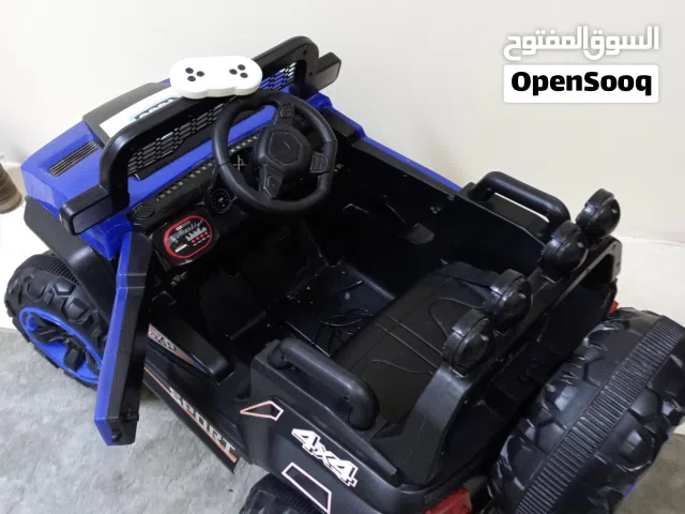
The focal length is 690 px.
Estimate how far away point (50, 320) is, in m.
1.356
